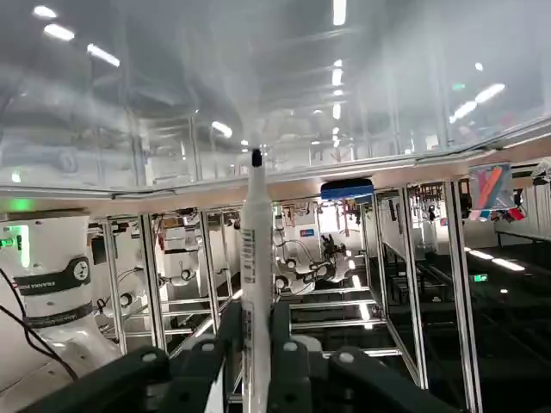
Operator: From where this photo was taken, how far away is the point at (278, 304)?
Robot: 5.6 inches
Operator: From where this photo was taken, how far away is the point at (141, 229)?
Robot: 55.9 inches
Operator: From where this photo was taken, how far away is the point at (136, 389)?
Robot: 3.8 inches
Operator: From where this photo was taken, how far away is the marker at (256, 284)?
Robot: 5.4 inches
Operator: From where this photo was taken, how far away is the point at (74, 65)?
Robot: 3.6 inches
Operator: From where this photo was taken, how far away is the point at (364, 69)?
Robot: 4.4 inches
